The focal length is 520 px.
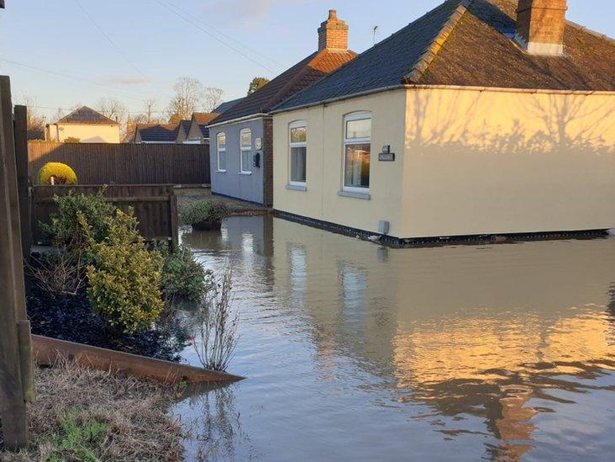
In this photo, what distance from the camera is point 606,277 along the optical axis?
28.1ft

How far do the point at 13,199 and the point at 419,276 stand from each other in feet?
20.8

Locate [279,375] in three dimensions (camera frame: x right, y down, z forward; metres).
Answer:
(-0.25, 1.28, 4.61)

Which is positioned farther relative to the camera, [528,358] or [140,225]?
[140,225]

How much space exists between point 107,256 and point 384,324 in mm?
3122

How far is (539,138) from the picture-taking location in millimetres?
12162

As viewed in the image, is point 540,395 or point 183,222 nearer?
point 540,395

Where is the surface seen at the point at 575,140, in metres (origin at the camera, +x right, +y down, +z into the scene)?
(6.12, -2.08, 12.47)

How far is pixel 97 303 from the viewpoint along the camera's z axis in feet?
16.3

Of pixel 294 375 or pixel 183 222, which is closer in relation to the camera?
pixel 294 375

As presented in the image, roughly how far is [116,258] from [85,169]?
76.6 ft

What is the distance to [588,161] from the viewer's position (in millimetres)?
12722

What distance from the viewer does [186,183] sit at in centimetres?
2806

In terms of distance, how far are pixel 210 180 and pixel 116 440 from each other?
2449 centimetres

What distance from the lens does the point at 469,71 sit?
11405mm

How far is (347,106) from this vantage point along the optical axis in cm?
1289

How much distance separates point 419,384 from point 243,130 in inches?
645

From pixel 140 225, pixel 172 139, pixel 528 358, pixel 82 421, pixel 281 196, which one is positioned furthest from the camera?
pixel 172 139

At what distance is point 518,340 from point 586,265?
469 centimetres

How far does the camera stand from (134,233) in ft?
20.5

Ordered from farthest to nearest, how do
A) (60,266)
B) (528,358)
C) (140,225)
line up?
(140,225)
(60,266)
(528,358)

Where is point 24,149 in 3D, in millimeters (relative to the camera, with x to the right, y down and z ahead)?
(-3387, -977, 6042)

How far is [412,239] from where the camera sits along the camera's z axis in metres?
11.3
